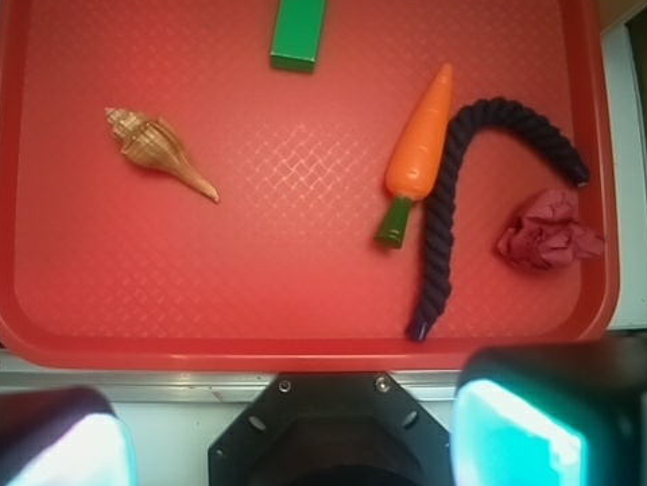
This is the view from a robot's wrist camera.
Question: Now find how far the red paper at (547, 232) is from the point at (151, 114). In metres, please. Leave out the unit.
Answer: 0.261

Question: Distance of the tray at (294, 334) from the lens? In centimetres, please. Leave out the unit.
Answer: 28.2

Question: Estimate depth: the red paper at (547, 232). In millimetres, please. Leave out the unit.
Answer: 269

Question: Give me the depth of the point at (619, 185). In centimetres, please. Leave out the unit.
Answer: 32.1

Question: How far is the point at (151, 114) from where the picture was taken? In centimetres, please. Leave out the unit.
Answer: 28.8

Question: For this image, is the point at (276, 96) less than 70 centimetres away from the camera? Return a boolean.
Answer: true

